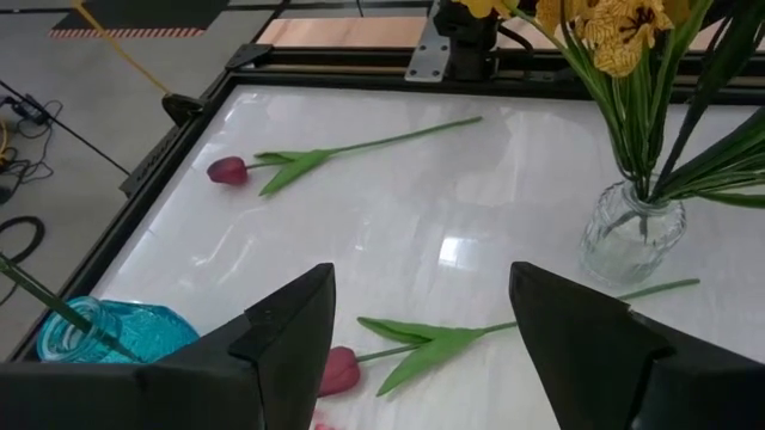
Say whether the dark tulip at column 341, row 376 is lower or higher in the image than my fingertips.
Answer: Lower
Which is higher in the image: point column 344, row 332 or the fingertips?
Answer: The fingertips
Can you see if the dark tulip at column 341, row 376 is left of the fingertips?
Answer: Yep
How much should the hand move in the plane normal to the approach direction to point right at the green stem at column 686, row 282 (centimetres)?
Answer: 24.3 centimetres right; 10.6 centimetres down
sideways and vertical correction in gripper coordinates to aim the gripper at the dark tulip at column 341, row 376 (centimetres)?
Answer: 4.7 centimetres left; 17.3 centimetres down
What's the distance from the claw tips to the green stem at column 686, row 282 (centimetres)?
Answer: 32.7 centimetres
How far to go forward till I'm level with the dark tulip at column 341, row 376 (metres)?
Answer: 0.155 metres
